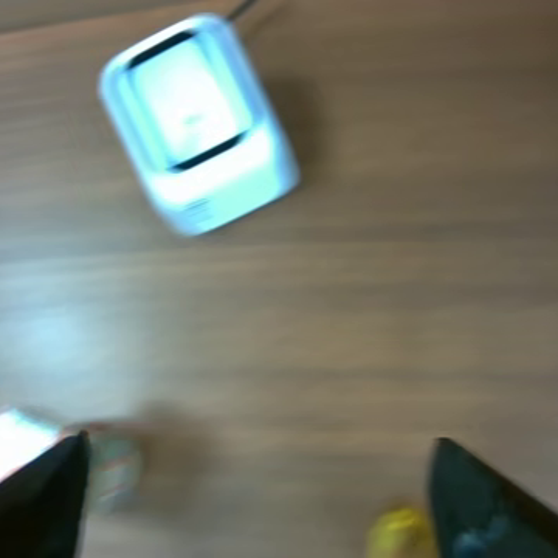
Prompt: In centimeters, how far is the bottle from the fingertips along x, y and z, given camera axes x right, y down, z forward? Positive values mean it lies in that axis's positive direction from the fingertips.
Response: (9.4, 13.2, 23.0)

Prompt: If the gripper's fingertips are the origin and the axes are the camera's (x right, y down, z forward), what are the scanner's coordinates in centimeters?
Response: (-4.0, -13.9, 24.9)

